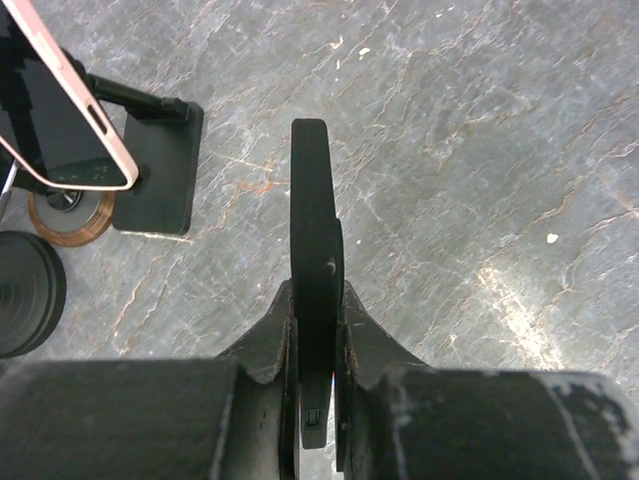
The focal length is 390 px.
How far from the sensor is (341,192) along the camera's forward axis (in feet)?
1.005

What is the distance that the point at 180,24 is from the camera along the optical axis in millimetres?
354

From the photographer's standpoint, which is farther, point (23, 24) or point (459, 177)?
point (459, 177)

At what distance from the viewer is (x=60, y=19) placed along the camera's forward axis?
1.250 feet

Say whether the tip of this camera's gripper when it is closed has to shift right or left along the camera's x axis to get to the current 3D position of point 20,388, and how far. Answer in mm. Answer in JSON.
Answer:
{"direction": "left", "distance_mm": 24}

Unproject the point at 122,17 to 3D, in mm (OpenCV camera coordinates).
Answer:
(-192, -212, 367)

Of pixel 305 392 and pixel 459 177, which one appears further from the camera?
pixel 459 177

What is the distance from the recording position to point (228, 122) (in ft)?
1.091

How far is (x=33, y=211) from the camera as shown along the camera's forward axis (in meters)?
0.350

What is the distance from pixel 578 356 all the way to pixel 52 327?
0.415 metres

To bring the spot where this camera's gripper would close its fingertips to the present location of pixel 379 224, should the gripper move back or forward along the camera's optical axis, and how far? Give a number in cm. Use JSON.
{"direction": "forward", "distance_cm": 14.8}

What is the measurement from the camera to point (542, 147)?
282 mm

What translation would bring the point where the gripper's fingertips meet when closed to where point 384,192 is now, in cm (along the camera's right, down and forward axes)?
(4.7, -5.6, 15.1)

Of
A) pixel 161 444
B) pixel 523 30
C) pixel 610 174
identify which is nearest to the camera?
pixel 161 444

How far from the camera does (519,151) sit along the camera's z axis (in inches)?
11.21

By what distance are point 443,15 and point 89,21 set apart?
33.1cm

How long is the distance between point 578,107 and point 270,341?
0.300 metres

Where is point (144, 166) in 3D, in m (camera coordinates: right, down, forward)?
(-0.155, -0.064, 0.334)

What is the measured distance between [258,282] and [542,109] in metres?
0.251

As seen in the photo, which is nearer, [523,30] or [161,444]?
[161,444]

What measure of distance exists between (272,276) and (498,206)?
0.583 feet

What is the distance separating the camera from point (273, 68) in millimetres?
331

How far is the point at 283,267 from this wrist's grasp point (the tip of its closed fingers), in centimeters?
16.1

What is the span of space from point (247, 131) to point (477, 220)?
0.198m

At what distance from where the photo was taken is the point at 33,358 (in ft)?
1.119

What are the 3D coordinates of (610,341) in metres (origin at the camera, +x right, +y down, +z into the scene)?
(0.191, 0.067, 0.259)

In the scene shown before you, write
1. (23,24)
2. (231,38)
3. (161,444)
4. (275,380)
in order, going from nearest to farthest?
(161,444) < (275,380) < (23,24) < (231,38)
